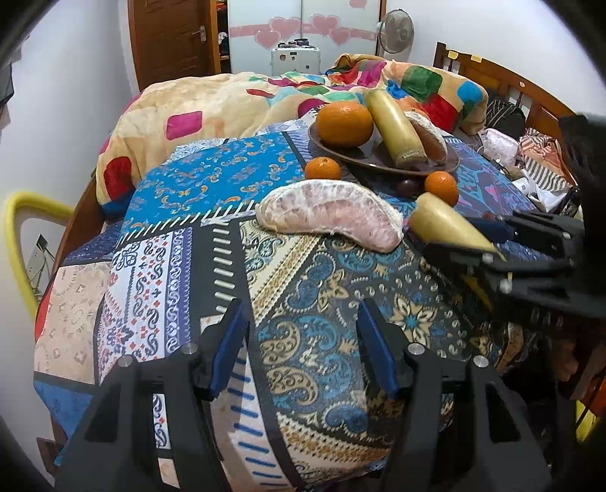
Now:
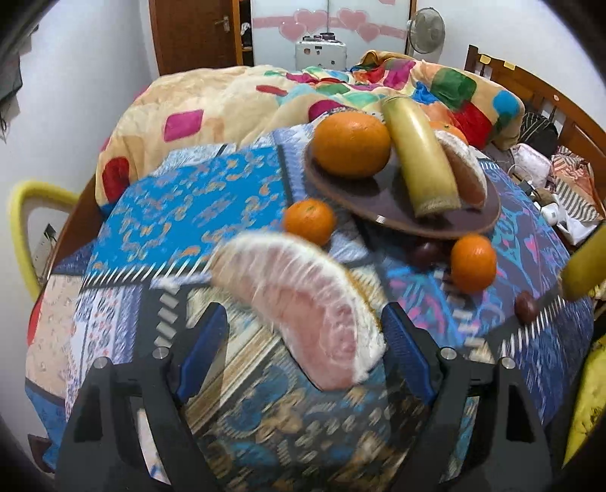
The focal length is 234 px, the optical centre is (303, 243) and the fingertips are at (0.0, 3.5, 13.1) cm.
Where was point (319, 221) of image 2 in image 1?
[331, 168]
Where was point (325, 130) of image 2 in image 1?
[325, 113]
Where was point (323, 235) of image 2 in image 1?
[336, 177]
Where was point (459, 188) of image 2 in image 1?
[425, 148]
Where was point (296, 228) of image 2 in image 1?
[316, 173]
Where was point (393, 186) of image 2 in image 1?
[377, 152]
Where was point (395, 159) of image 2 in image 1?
[377, 131]
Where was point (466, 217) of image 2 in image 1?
[433, 168]
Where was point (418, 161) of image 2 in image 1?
[393, 128]
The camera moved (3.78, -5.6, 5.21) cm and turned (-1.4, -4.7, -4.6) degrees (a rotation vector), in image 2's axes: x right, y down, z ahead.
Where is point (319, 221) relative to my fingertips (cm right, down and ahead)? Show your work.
Match in image 1: (331, 168)
Lens distortion: too large to triangulate
Estimated depth ≈ 14.1 cm
Right of the camera = (x - centre x) × depth / focal length = (319 - 303) × 14.1 / 234 = 1.0 cm
Down from the camera = (y - centre y) × depth / focal length = (221 - 243) × 14.1 / 234 = -1.3 cm
Offset = (right, down, depth) - fingertips = (1.0, -1.3, 14.1) - (0.0, 3.5, 13.1) = (1.0, -4.8, 1.0) cm
Between the fingers? no
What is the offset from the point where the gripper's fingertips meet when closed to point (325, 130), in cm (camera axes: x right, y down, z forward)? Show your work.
Match in image 1: (325, 113)
Lens distortion: too large to triangulate
Estimated depth ≈ 16.6 cm
Right of the camera ≈ 1.7 cm
Down from the camera ≈ -8.9 cm
Offset = (right, down, depth) - fingertips = (1.7, -8.9, 16.6) - (0.0, 3.5, 13.1) = (1.7, -12.4, 3.5) cm
Between the fingers? no
